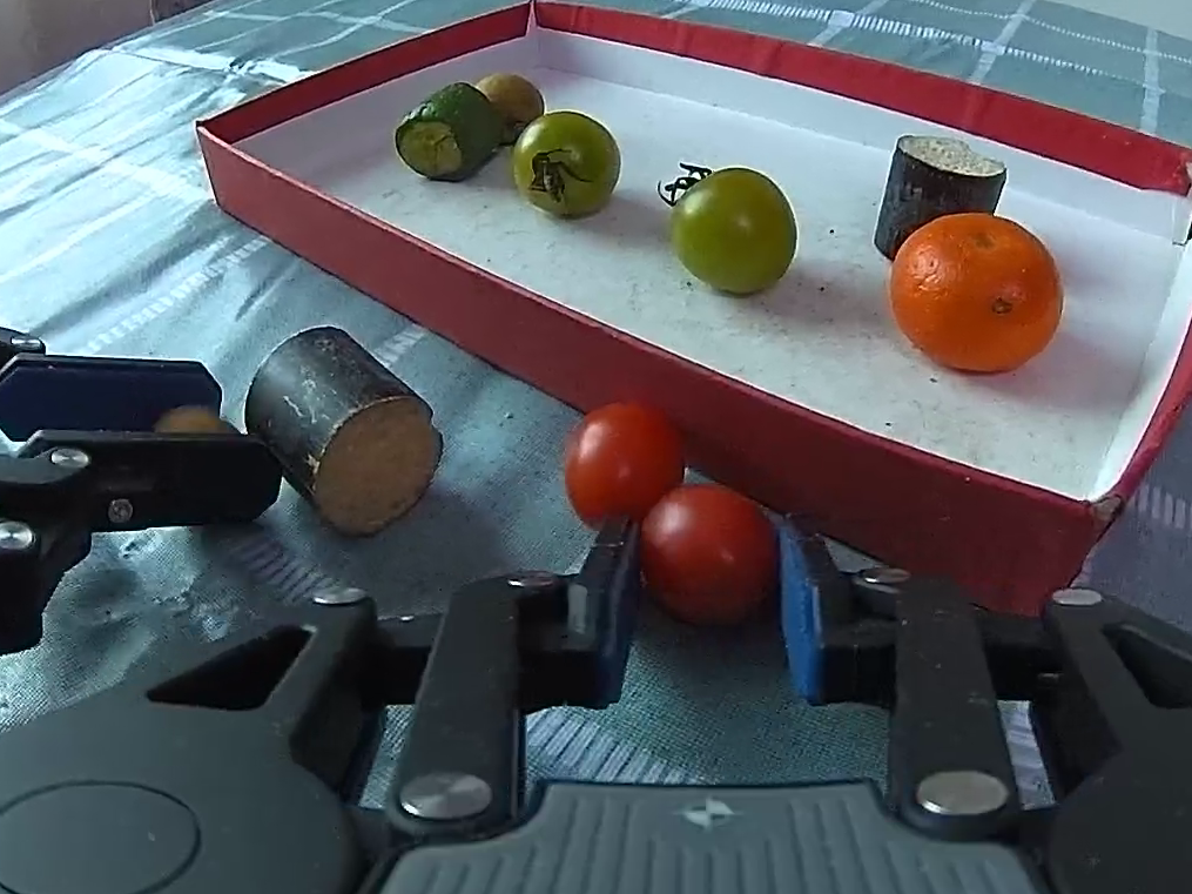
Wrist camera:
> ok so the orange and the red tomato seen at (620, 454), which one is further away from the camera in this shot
The orange
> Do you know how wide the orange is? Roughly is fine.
45 mm
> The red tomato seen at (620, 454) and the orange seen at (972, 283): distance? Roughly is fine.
98 mm
